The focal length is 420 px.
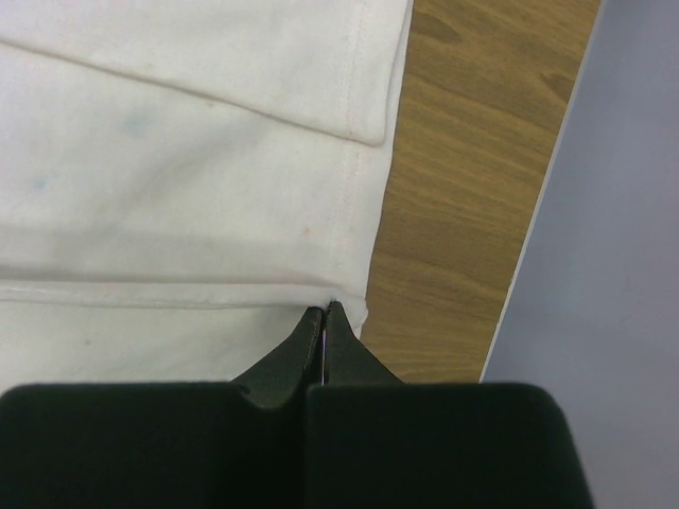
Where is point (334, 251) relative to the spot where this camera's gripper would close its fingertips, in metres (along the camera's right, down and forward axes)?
(0.003, -0.022, 0.033)

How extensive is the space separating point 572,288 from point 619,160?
0.237 feet

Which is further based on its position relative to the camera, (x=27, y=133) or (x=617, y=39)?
(x=617, y=39)

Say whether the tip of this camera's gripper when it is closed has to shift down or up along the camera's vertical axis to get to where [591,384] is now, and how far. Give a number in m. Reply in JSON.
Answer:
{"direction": "down", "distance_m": 0.043}

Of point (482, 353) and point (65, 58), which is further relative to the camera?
point (482, 353)

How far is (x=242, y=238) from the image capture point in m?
0.168

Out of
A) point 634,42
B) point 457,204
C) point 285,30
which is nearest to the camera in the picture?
point 285,30

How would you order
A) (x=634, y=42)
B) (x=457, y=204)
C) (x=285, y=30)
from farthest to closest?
(x=634, y=42)
(x=457, y=204)
(x=285, y=30)

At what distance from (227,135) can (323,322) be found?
84 mm

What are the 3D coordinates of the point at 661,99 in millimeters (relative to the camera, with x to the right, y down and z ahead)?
(164, -81, 211)

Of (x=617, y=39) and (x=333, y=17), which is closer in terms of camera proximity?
(x=333, y=17)

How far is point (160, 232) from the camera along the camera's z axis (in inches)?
6.22

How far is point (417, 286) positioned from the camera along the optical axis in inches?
7.84

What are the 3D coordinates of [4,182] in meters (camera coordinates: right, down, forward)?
(-0.113, -0.025, 0.138)

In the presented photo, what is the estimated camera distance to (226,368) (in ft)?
0.563

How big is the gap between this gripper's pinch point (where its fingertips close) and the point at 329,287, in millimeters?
34

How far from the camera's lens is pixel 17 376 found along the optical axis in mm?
146

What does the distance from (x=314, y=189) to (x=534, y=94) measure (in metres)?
0.124

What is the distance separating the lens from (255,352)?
175 mm

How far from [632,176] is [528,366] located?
11.3 cm

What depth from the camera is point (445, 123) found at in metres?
0.192

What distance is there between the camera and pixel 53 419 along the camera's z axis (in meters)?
0.033

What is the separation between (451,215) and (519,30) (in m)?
0.095

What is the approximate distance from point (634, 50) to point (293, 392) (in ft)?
0.865

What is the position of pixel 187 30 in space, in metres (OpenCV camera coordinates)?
(-0.056, -0.082, 0.149)

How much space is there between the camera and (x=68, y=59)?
5.47 inches

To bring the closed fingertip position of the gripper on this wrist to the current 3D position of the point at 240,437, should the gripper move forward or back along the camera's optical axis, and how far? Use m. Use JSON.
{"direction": "back", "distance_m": 0.106}
